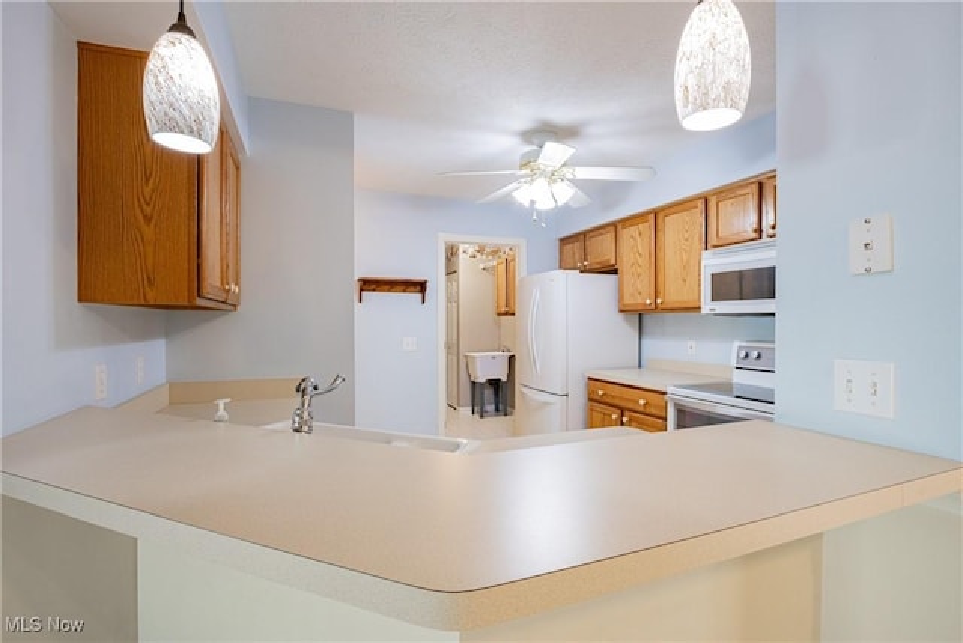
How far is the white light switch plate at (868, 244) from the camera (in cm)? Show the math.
Edge pixels: (870, 216), (870, 274)
Actual size: about 11.4 cm
Size in pixels = 274 - 216 = 58 px
Focal length: about 450 px
Depth = focal length * actual size / size in pixels = 450 * 11.4 / 58 = 88.4 cm
